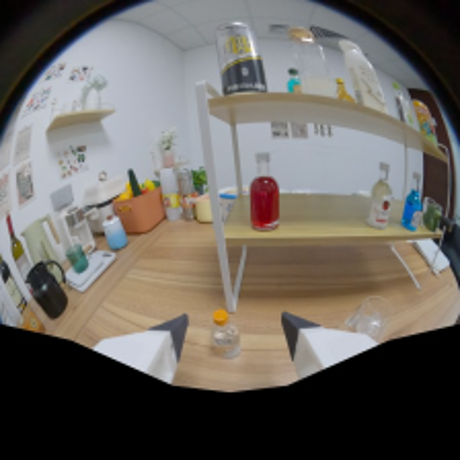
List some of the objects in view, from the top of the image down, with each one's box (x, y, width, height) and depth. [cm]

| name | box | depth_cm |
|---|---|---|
| wooden two-tier shelf | [197, 82, 251, 230] | 25.0 |
| red liquid bottle | [251, 152, 28, 78] | 21.0 |
| orange basket | [113, 187, 53, 47] | 61.0 |
| blue white bottle | [103, 216, 24, 35] | 53.2 |
| white digital scale | [66, 251, 49, 41] | 44.1 |
| small glass bottle | [212, 310, 28, 49] | 19.2 |

